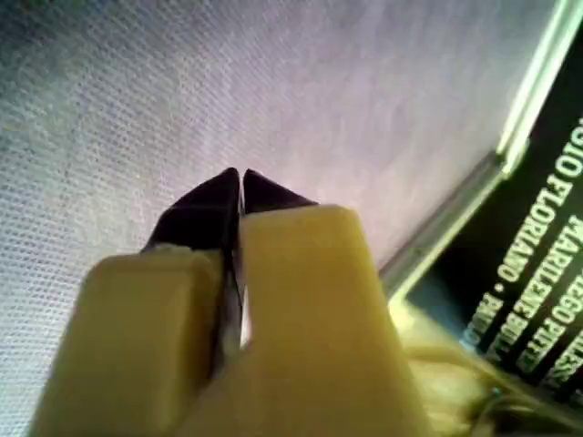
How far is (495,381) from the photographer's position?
675 mm

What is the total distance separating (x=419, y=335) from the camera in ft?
2.271

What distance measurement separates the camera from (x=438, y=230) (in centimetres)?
46.7

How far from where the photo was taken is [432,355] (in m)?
0.683
